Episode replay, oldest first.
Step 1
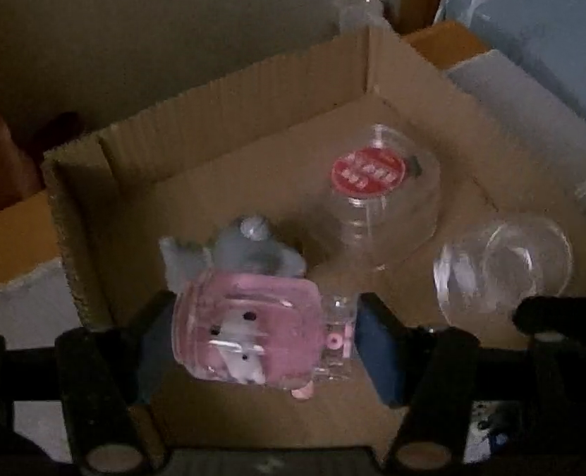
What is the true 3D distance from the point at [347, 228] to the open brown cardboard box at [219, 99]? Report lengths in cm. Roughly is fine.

Estimated: 12 cm.

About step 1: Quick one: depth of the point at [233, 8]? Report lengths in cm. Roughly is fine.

Roughly 81 cm.

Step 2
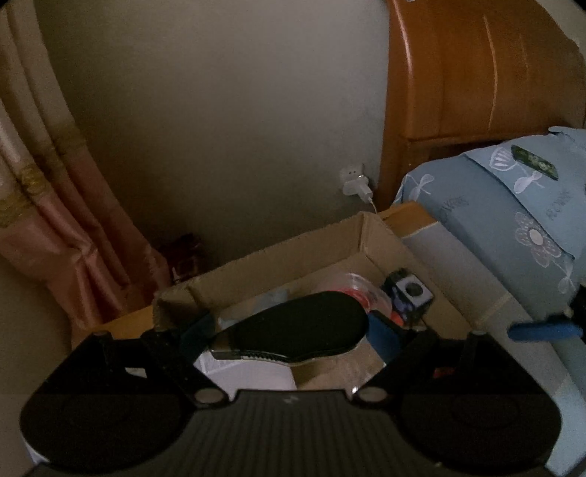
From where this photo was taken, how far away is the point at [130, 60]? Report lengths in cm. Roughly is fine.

About 44 cm.

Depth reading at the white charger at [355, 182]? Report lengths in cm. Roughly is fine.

Depth: 88 cm.

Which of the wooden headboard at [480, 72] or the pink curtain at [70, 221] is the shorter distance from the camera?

The pink curtain is the nearer one.

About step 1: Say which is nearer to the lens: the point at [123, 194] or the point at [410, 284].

the point at [410, 284]

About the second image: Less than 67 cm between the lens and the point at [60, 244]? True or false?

true

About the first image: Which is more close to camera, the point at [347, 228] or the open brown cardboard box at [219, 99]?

Going with the point at [347, 228].

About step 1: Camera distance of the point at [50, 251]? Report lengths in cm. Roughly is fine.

34 cm from the camera.

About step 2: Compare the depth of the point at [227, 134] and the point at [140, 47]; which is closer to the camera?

the point at [140, 47]

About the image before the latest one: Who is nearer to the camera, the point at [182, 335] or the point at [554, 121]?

The point at [182, 335].

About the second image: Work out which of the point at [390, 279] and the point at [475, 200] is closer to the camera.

The point at [390, 279] is closer.

